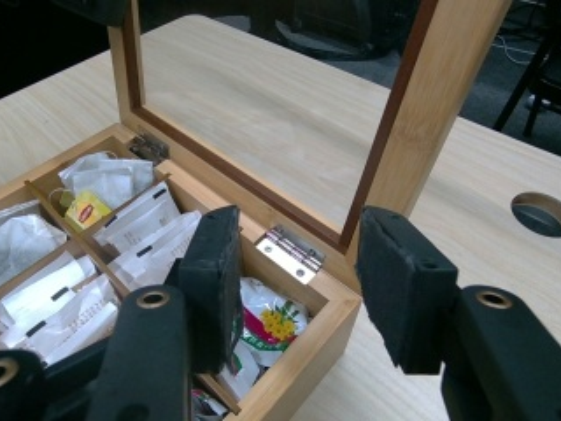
**Question:** distance camera the surface at (290, 267)
Give it in cm.
**Answer:** 21.1 cm

**Question:** Taking 30 cm as the threshold, is the surface at (440, 100) beyond it from the camera? True or false?
**Answer:** false

**Question:** So how much further back is the surface at (507, 153) than the hinge located at (293, 251), then (cm)?
**Answer:** 16.4 cm

**Question:** Please determine how far apart the surface at (507, 153) and the hinge located at (293, 251) are. Give it in cm.
**Answer:** 28.2 cm

**Question:** What is the Euclidean distance between the surface at (195, 149) and the surface at (390, 118) (cm)?
**Answer:** 13.7 cm

**Question:** Is the surface at (314, 390) or is the surface at (390, 118) the farther one from the camera?
**Answer:** the surface at (314, 390)

**Question:** Depth estimate for the surface at (521, 42), please. Give it in cm.
**Answer:** 180.4 cm

